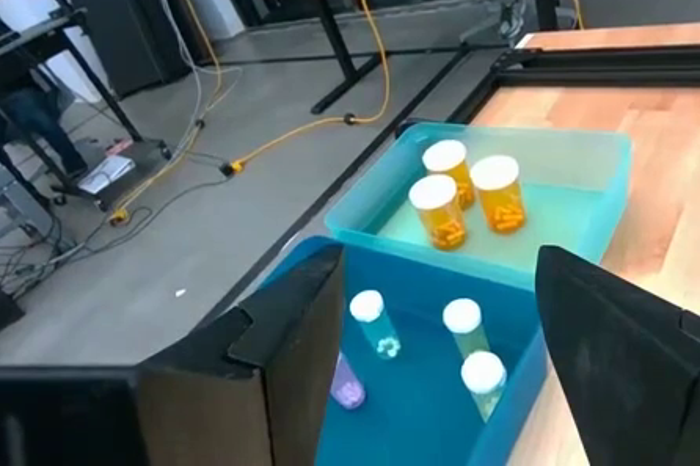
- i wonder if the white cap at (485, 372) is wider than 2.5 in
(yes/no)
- no
